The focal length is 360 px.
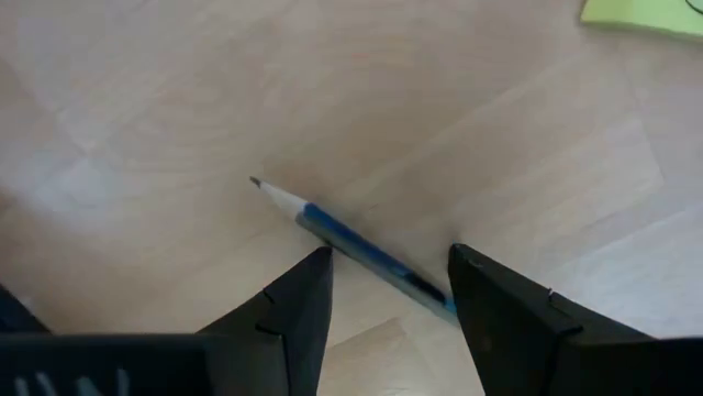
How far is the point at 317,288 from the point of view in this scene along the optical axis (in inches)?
3.21

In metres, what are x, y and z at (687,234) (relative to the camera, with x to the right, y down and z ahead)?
(0.095, 0.009, 0.101)

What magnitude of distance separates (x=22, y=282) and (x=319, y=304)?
0.113 m

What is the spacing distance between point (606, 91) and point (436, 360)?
0.316 feet

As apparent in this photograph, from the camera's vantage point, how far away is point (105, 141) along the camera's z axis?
3.99 inches

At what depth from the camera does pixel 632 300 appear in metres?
0.110

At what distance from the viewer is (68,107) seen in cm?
9.8

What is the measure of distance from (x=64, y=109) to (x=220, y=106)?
0.045 meters

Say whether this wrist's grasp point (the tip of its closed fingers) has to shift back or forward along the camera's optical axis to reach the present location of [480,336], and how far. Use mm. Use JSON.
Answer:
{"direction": "back", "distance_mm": 30}

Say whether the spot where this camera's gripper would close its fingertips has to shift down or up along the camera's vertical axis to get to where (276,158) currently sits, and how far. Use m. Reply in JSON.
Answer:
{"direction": "up", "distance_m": 0.031}

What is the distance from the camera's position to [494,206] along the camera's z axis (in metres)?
0.102

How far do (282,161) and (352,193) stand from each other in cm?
2.2

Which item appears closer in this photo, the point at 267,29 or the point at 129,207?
the point at 267,29

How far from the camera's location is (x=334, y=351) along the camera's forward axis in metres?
0.125

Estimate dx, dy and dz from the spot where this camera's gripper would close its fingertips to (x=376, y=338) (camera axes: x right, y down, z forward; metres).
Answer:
(-0.003, 0.027, 0.012)

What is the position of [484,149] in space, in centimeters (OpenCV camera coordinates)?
(3.5, -1.4, 9.6)

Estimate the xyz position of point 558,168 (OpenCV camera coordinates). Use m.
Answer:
(0.056, -0.009, 0.096)

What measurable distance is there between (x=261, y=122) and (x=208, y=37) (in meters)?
0.024

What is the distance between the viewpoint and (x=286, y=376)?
0.061 m

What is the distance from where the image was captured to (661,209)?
99mm

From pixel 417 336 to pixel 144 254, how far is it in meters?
0.094

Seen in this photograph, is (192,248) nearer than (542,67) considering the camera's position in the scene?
No

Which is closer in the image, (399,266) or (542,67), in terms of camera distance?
(542,67)

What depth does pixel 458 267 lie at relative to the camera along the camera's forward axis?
0.087 m

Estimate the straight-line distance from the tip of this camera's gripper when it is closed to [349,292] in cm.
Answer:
1.6
